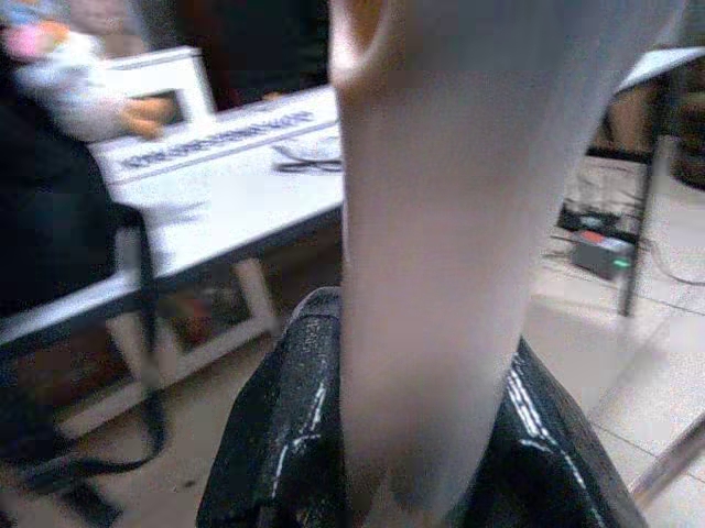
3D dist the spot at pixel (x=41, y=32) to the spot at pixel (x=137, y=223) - 6.2 inches
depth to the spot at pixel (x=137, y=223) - 14.3 inches
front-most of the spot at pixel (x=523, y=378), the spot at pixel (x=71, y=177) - The spot at pixel (x=523, y=378)
